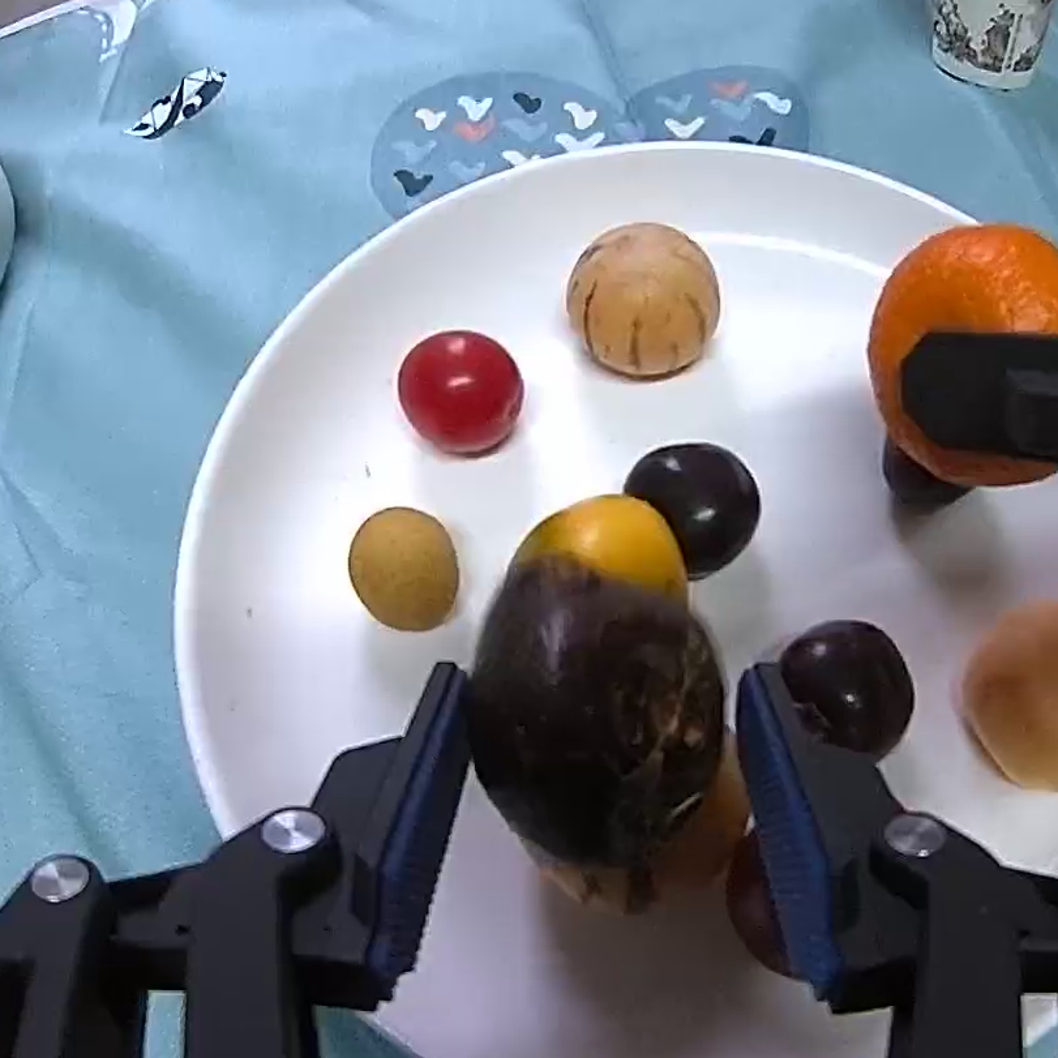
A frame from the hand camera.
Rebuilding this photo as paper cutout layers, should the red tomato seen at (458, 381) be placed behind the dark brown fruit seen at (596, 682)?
yes
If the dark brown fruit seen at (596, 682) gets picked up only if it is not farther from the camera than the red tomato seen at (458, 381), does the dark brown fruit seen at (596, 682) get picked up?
yes
